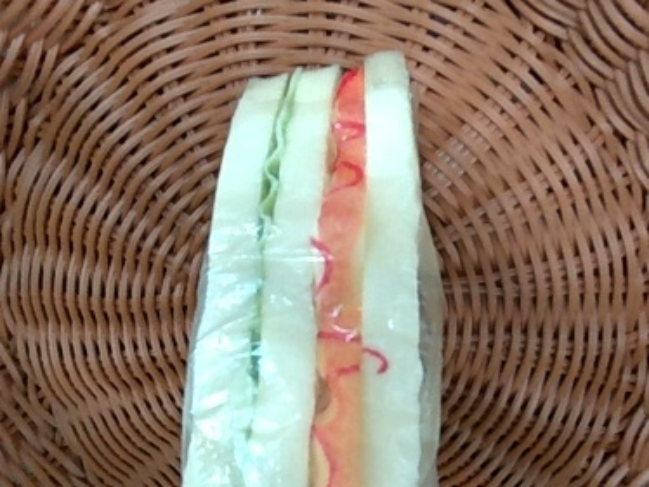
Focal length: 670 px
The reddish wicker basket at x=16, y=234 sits 9.3 inches from the camera.
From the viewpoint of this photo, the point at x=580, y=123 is 7.9 inches away.
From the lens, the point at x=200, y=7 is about 8.4 inches away.
